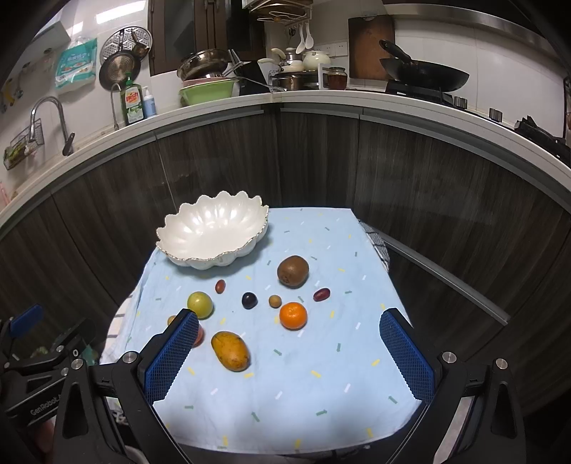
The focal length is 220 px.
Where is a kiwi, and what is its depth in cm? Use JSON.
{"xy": [294, 268], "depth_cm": 39.6}
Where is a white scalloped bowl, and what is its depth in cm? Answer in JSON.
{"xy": [209, 232], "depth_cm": 55.8}
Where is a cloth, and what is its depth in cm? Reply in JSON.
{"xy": [324, 386], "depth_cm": 26.3}
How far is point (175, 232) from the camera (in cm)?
52.4
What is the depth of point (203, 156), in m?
0.65
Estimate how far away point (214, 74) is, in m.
0.76
